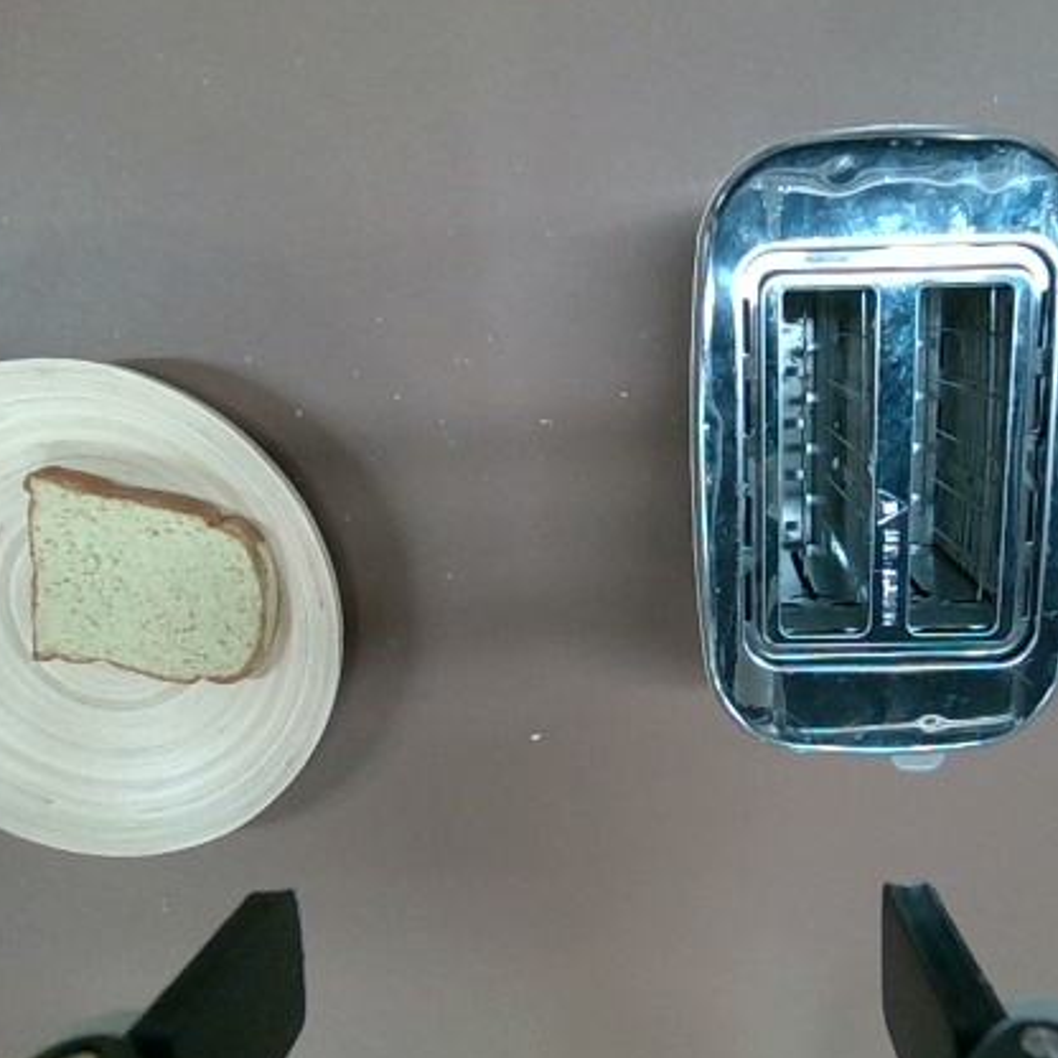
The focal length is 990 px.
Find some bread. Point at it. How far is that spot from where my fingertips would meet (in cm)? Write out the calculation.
Where the fingertips would meet: at (592, 904), depth ≈ 16.4 cm
Bread: at (156, 586), depth ≈ 56.4 cm
Forward = object depth - fingertip depth = 56.4 - 16.4 = 40.0 cm
Right of the fingertips ≈ -27.8 cm
Down from the fingertips ≈ -3.6 cm
Total distance = √(forward² + right² + down²) = √(40.0² + (-27.8)² + (-3.6)²) = 48.8 cm
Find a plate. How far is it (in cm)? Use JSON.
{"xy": [100, 759], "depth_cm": 61.2}
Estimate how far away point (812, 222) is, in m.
0.365
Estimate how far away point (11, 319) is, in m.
0.570
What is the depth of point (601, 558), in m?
0.587
